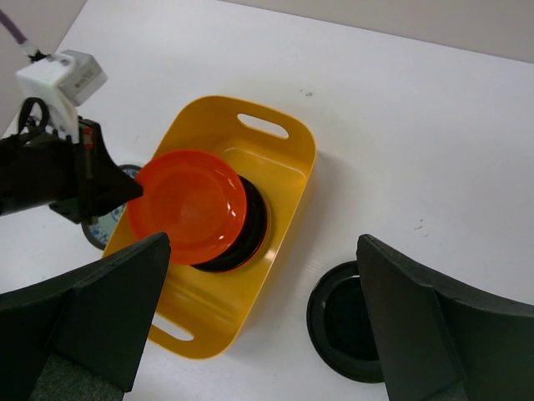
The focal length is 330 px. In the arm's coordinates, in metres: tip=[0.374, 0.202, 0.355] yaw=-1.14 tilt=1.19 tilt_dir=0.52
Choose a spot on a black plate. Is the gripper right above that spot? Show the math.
Black plate: at (340, 330)
Where the gripper would land: (322, 283)
Offset right in the picture ≈ 0.020 m
Offset up in the picture ≈ -0.061 m
Picture right, in the arm's axes = (cos(yaw), sin(yaw)) = (cos(-1.14), sin(-1.14)) = (0.418, -0.909)
Picture up, in the arm's axes = (-sin(yaw), cos(yaw)) = (0.909, 0.418)
Move = offset right × picture right + offset up × picture up = 0.020 × (0.418, -0.909) + (-0.061) × (0.909, 0.418) = (-0.047, -0.044) m
Target = tip + move = (0.374, 0.202) + (-0.047, -0.044) = (0.327, 0.158) m
Distance to move = √((-0.047)² + (-0.044)²) = 0.064 m
Lined up (within 0.02 m)? 0.064 ≥ 0.02, so no
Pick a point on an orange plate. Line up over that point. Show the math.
Orange plate: at (193, 200)
Where the gripper would land: (322, 283)
Offset right in the picture ≈ -0.152 m
Offset up in the picture ≈ 0.098 m
Picture right, in the arm's axes = (cos(yaw), sin(yaw)) = (cos(-1.14), sin(-1.14)) = (0.418, -0.909)
Picture up, in the arm's axes = (-sin(yaw), cos(yaw)) = (0.909, 0.418)
Move = offset right × picture right + offset up × picture up = -0.152 × (0.418, -0.909) + 0.098 × (0.909, 0.418) = (0.026, 0.179) m
Target = tip + move = (0.374, 0.202) + (0.026, 0.179) = (0.400, 0.381) m
Distance to move = √(0.026² + 0.179²) = 0.181 m
Lined up already (within 0.02 m)? 0.181 ≥ 0.02, so no
